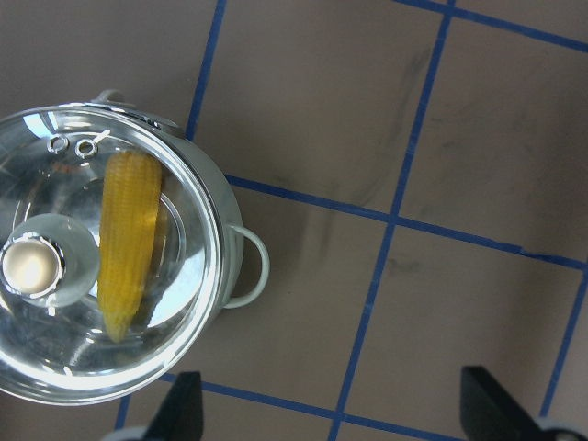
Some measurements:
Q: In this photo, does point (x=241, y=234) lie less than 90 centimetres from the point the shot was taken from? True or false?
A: True.
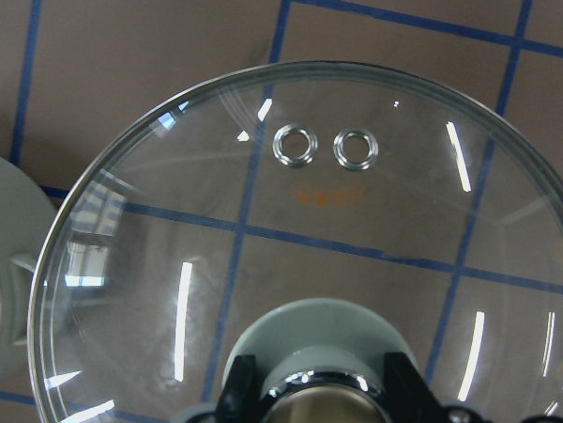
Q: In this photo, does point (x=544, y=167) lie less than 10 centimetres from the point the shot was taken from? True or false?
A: False.
